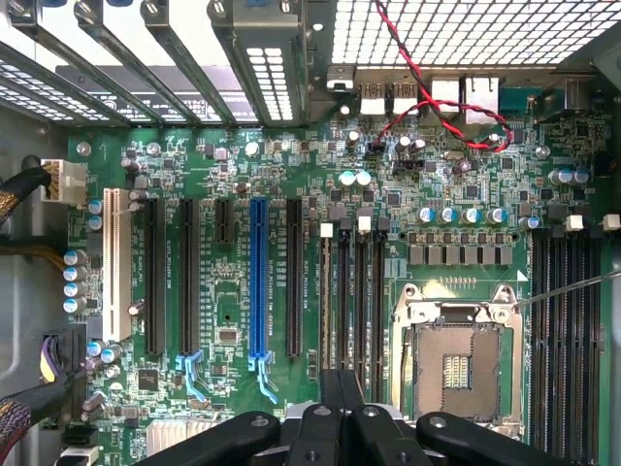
For pixel (569, 95) and pixel (214, 21), whose distance to the camera is larger? Reply in plain English. Answer: Looking at pixel (569, 95) and pixel (214, 21), the one further back is pixel (569, 95).
I want to know how far pixel (274, 162) is from the camera. In centimeters, please. Reply in plain English. Answer: The camera depth at pixel (274, 162) is 22.7 centimetres.
From the camera, how far is pixel (386, 387)? In centimeters, please. Reply in plain English. Answer: From the viewpoint of this photo, pixel (386, 387) is 22.6 centimetres away.
